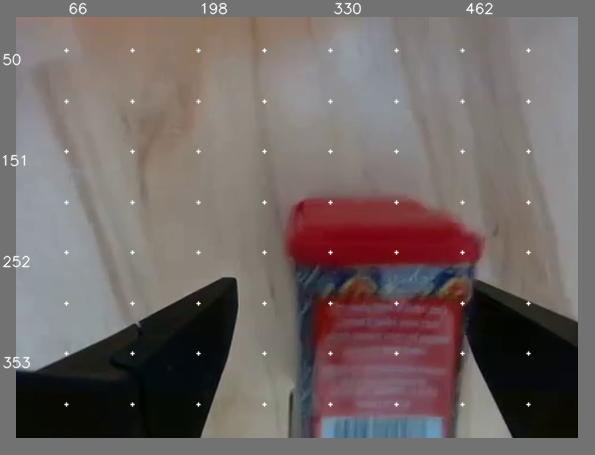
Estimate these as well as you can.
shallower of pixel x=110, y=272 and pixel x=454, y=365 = pixel x=454, y=365
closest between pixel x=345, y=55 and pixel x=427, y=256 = pixel x=427, y=256
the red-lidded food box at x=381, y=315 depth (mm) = 88
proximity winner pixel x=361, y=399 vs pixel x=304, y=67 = pixel x=361, y=399
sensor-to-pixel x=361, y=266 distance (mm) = 86
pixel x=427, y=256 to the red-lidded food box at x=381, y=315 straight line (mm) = 18
